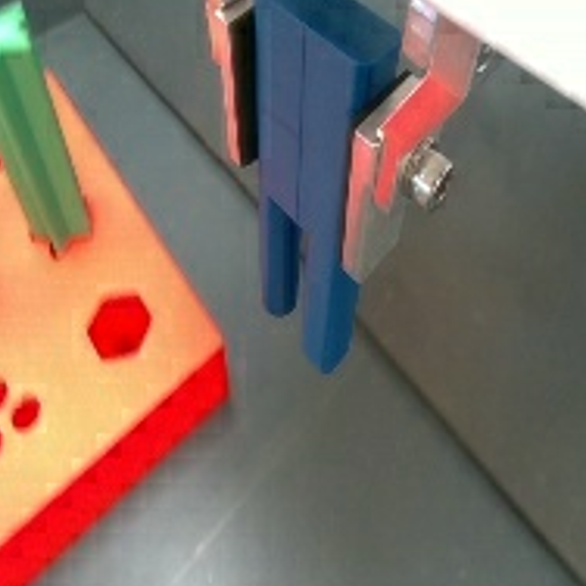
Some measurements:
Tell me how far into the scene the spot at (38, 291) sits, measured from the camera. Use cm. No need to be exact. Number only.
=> 28
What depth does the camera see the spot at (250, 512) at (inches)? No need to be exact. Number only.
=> 11
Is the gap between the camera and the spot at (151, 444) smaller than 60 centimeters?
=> yes
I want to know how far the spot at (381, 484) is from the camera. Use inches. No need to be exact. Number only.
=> 11
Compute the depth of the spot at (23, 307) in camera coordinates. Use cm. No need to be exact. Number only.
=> 27
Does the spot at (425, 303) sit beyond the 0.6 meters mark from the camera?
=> no
